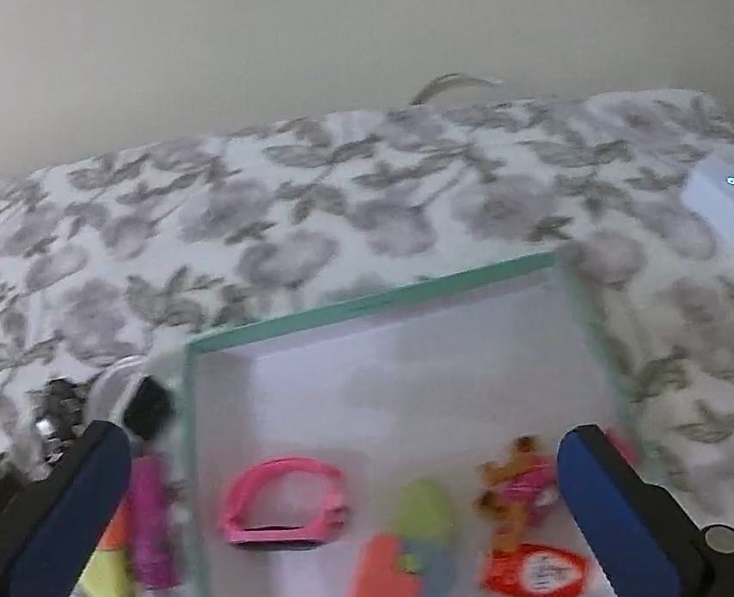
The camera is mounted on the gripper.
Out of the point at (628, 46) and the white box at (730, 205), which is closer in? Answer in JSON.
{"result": "white box at (730, 205)"}
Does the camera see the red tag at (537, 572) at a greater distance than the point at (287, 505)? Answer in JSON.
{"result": false}
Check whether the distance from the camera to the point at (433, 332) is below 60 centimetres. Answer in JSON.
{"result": true}
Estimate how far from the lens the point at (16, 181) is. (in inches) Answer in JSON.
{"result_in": 18.6}
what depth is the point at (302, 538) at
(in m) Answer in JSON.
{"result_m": 0.238}
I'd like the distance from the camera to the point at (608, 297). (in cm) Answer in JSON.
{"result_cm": 31.1}
